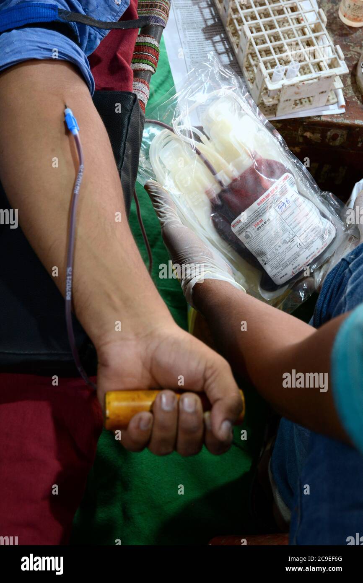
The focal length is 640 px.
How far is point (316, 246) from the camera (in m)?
0.757
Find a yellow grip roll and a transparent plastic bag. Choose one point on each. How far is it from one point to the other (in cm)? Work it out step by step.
Yellow grip roll: at (141, 403), depth ~ 50.7 cm
Transparent plastic bag: at (242, 188), depth ~ 75.1 cm
Difference in the image plane ~ 23.6 cm
Depth difference = 75.1 - 50.7 = 24.4 cm
Total distance = sqrt(difference in the image plane**2 + depth difference**2) = sqrt(23.6**2 + 24.4**2) = 33.9 cm
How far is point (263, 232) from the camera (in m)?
0.738
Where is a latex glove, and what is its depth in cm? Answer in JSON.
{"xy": [186, 245], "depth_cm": 72.7}
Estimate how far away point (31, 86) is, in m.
0.607
